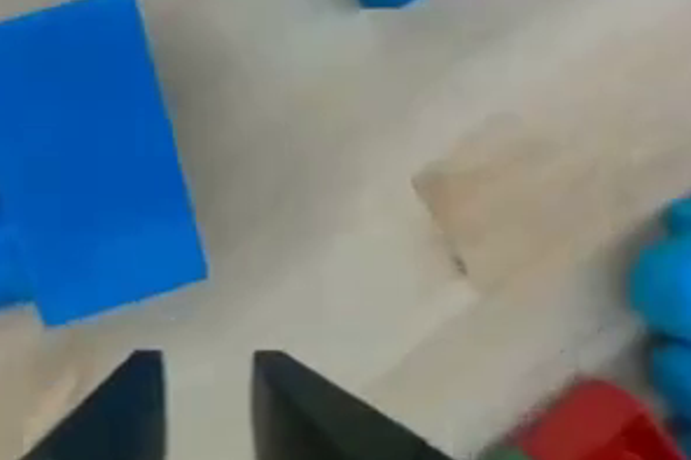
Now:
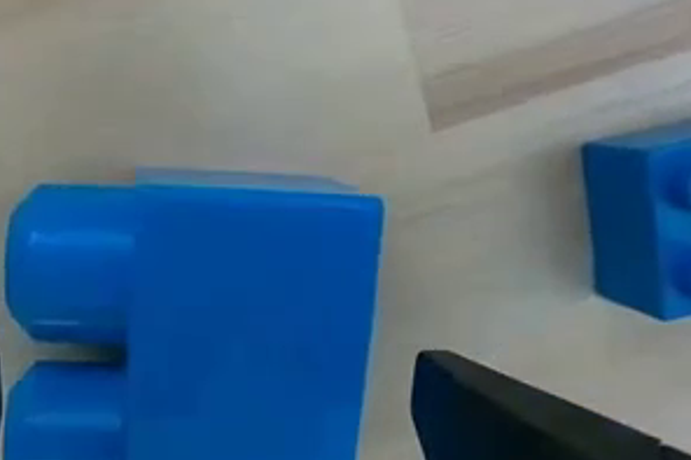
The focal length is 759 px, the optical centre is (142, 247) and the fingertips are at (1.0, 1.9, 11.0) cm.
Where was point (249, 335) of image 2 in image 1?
[71, 127]
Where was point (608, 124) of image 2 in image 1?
out of view
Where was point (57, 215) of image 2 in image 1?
out of view
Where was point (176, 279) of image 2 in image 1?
[1, 106]
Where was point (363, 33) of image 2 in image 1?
out of view
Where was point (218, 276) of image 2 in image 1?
[31, 92]
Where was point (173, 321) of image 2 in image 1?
[13, 138]
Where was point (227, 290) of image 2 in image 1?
[42, 100]
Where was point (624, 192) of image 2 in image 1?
out of view
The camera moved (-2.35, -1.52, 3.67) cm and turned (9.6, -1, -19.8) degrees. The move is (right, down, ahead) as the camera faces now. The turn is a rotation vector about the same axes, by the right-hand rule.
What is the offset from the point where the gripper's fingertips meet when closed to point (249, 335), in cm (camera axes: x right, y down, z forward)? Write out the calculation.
In image 1: (71, 127)
Lens distortion: small
Without the rotation = (71, 127) rotated by (-9.6, 1, 19.8) degrees = (108, 238)
Parallax in x = 108 - 249 = -141 px
Pixels from centre = 108 - 142 = -34 px
Depth = (focal length × move right - pixels from centre × move ahead) / parallax = (759 × (-2.35) - (-34) × 3.67) / (-141) = (-1783.65 - (-124.78)) / (-141) = -1658.87 / (-141) = 11.8 cm
Right of the camera = (x - centre x) × depth / focal length = (249 - 142) × 11.8 / 759 = 1.7 cm
Down from the camera = (y - centre y) × depth / focal length = (335 - 247) × 11.8 / 759 = 1.4 cm
Offset = (right, down, depth) - fingertips = (1.7, 1.4, 11.8) - (1.0, 1.9, 11.0) = (0.7, -0.5, 0.8) cm
Would closing now pinch that exact spot? maybe
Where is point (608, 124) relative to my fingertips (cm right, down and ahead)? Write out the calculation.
In image 1: out of view, so can't triangulate
Depth ≈ 14.5 cm
Right of the camera = (x - centre x) × depth / focal length = (608 - 142) × 14.5 / 759 = 8.9 cm
Down from the camera = (y - centre y) × depth / focal length = (124 - 247) × 14.5 / 759 = -2.3 cm
Offset = (right, down, depth) - fingertips = (8.9, -2.3, 14.5) - (1.0, 1.9, 11.0) = (7.9, -4.2, 3.5) cm
Would closing now pinch that exact spot? no
